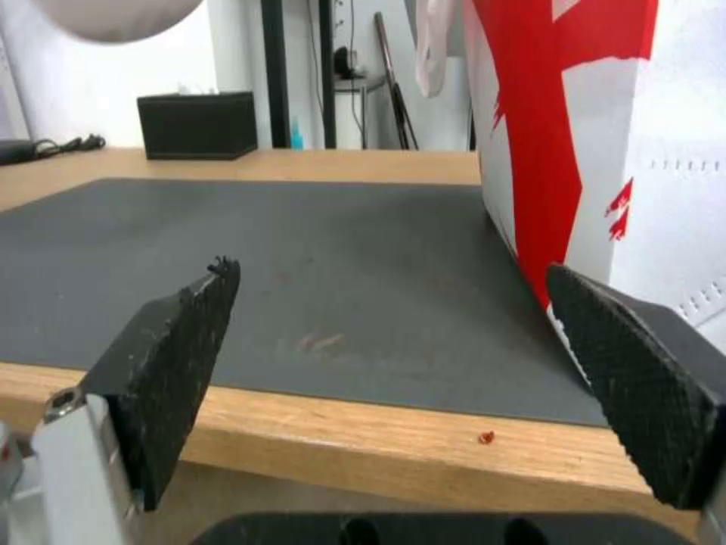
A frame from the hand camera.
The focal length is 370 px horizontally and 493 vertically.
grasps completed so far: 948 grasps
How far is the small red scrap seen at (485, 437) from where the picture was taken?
Around 20.3 cm
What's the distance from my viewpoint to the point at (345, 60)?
Around 199.8 cm
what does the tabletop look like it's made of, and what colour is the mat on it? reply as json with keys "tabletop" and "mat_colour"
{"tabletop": "light wood", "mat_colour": "dark grey"}
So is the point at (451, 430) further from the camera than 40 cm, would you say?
No
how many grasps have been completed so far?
948 grasps
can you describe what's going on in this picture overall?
two black gripper fingers are open in front of a light wooden table with a dark grey mat on it. a big white object with bold red markings stands on the right, and a black box sits toward the back left. behind the table there are white walls, dark posts and some cables.
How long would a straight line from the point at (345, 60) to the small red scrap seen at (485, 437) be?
Around 202.7 cm
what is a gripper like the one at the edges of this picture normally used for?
grasping and holding objects
